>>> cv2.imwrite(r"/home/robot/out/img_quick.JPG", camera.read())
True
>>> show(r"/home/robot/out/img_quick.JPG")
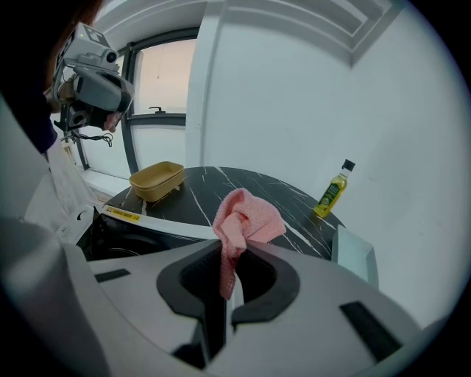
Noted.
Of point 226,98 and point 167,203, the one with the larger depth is point 226,98.
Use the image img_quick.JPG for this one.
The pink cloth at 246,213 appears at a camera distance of 104 millimeters.
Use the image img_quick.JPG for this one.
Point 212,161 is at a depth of 779 millimeters.
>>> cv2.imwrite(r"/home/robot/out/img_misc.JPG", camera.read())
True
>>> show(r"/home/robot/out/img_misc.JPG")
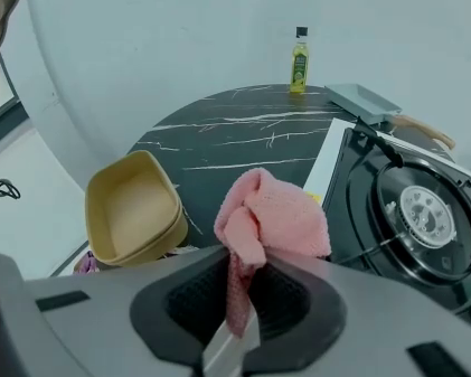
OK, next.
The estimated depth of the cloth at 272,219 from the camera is 101 millimeters.
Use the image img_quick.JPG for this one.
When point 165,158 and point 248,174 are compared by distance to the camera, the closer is point 248,174.
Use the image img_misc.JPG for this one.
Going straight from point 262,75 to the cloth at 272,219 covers 978 millimeters.
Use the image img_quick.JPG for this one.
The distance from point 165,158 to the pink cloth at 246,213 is 1230 millimeters.
